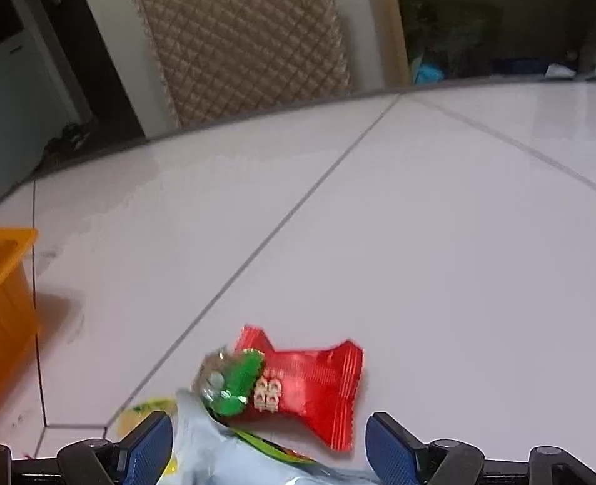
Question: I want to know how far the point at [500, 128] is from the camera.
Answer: 36.3 cm.

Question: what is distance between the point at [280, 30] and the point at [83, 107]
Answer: 247.6 cm.

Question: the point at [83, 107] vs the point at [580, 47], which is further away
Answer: The point at [83, 107].

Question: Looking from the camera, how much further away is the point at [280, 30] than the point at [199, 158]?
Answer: 52.6 cm.

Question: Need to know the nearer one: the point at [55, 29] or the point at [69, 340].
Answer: The point at [69, 340].

